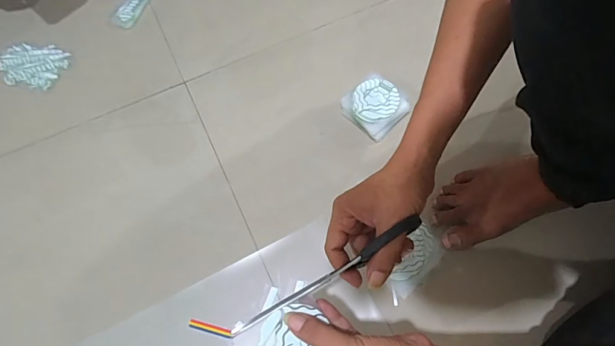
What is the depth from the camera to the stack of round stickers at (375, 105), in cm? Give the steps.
Edges: (355, 86), (394, 125)
True size across the line of sight ≈ 8.5 cm
Size in the image = √((394 - 355)² + (125 - 86)²) = 55 px
Focal length ≈ 390 px
Distance = focal length · true size / size in the image = 390 · 8.5 / 55 = 60.3 cm
